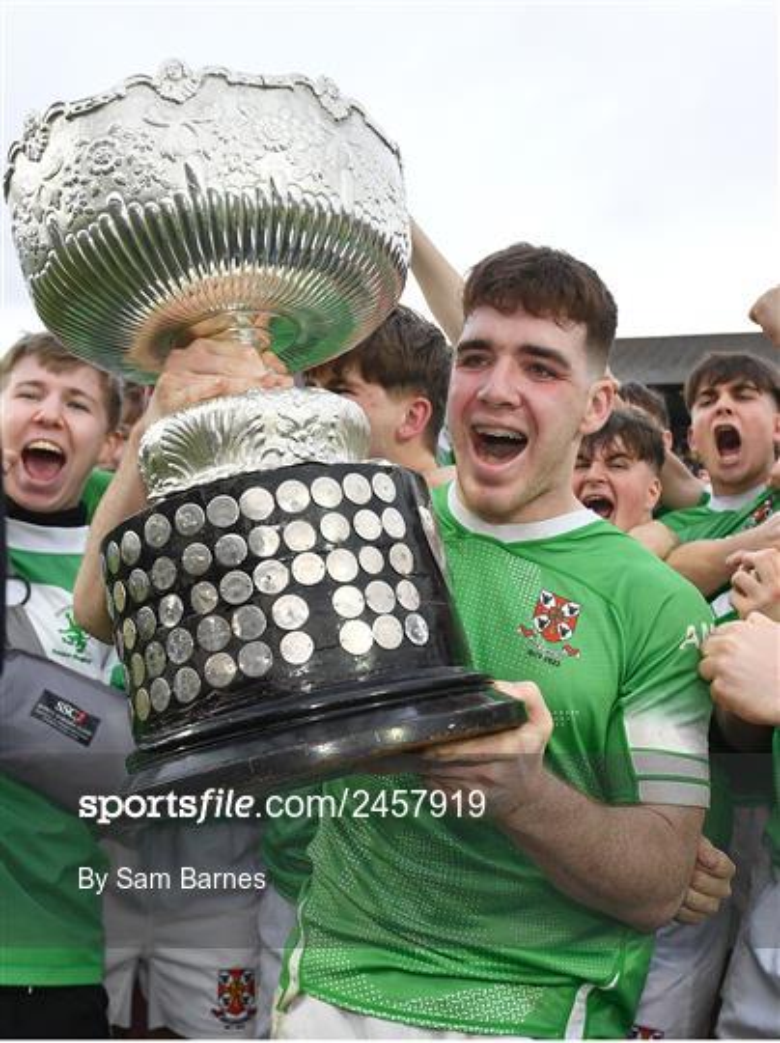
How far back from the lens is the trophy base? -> 159 cm
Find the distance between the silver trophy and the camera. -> 167 cm
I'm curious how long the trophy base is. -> 32 cm
